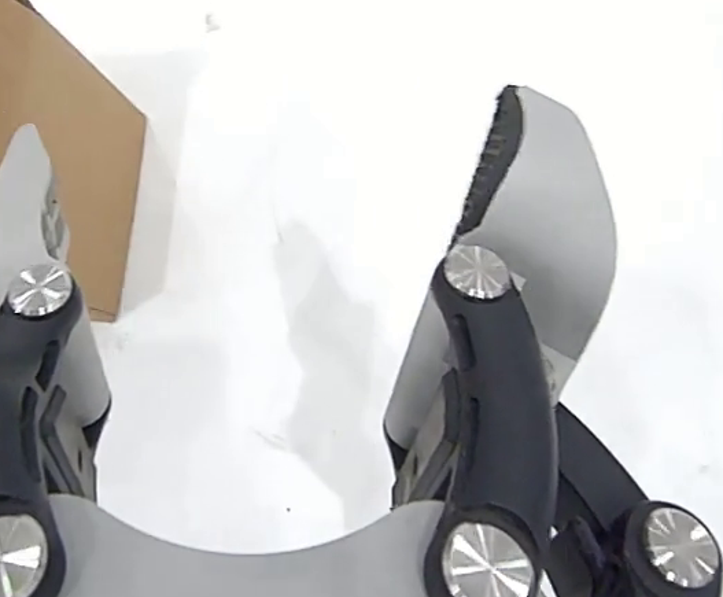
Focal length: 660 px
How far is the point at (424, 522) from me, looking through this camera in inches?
2.8 in
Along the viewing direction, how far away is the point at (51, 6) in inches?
10.7 in
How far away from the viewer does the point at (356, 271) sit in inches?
9.2 in
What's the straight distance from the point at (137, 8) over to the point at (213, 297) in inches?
5.3 in
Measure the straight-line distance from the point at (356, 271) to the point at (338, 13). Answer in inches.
4.1 in
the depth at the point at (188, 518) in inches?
9.1 in
